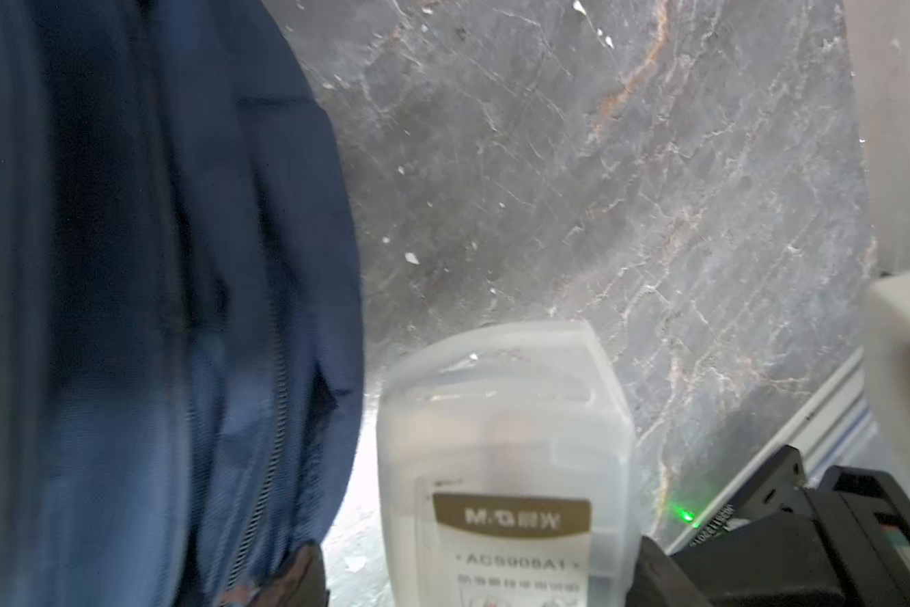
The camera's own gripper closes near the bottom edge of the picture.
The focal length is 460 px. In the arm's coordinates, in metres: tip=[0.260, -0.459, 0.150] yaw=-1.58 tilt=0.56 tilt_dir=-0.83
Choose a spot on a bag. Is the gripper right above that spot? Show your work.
Bag: at (91, 409)
Going straight down, the gripper lands at: (352, 403)
Offset right in the picture ≈ -0.080 m
Offset up in the picture ≈ 0.023 m
Picture right, in the arm's axes = (cos(yaw), sin(yaw)) = (cos(-1.58), sin(-1.58)) = (-0.009, -1.000)
Picture up, in the arm's axes = (-sin(yaw), cos(yaw)) = (1.000, -0.009)
Move = offset right × picture right + offset up × picture up = -0.080 × (-0.009, -1.000) + 0.023 × (1.000, -0.009) = (0.024, 0.080) m
Target = tip + move = (0.260, -0.459) + (0.024, 0.080) = (0.284, -0.379) m
Length of the move = √(0.024² + 0.080²) = 0.084 m
Lined up (within 0.02 m)? 0.084 ≥ 0.02, so no
